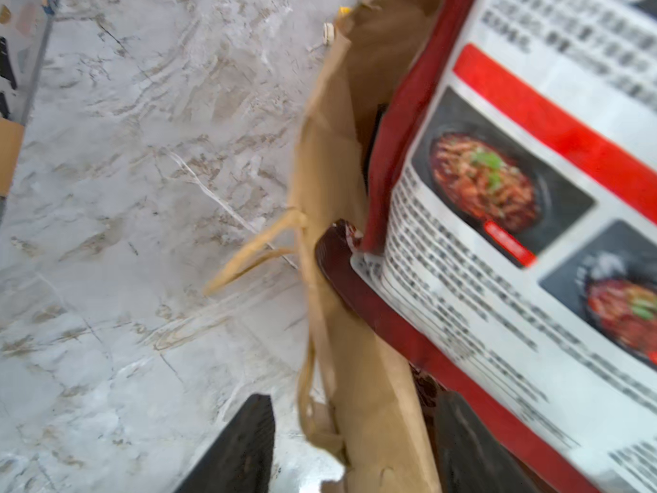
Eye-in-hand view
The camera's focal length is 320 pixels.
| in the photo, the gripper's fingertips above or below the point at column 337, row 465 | above |
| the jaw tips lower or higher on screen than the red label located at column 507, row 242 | lower |
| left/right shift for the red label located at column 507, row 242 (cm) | 3.9 to the right |
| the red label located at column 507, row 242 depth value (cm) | 8.3 |
